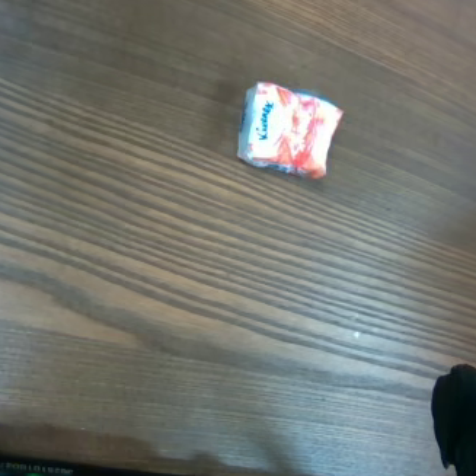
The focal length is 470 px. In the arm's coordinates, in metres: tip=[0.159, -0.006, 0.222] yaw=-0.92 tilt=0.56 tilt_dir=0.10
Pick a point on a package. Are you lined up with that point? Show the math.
Package: at (291, 120)
Where the gripper would land: (107, 276)
Offset right in the picture ≈ 0.123 m
Offset up in the picture ≈ 0.112 m
Picture right, in the arm's axes = (cos(yaw), sin(yaw)) = (cos(-0.92), sin(-0.92)) = (0.606, -0.796)
Picture up, in the arm's axes = (-sin(yaw), cos(yaw)) = (0.796, 0.606)
Move = offset right × picture right + offset up × picture up = 0.123 × (0.606, -0.796) + 0.112 × (0.796, 0.606) = (0.164, -0.030) m
Target = tip + move = (0.159, -0.006) + (0.164, -0.030) = (0.323, -0.036) m
Distance to move = √(0.164² + (-0.030)²) = 0.167 m
Lined up (within 0.02 m)? 0.167 ≥ 0.02, so no
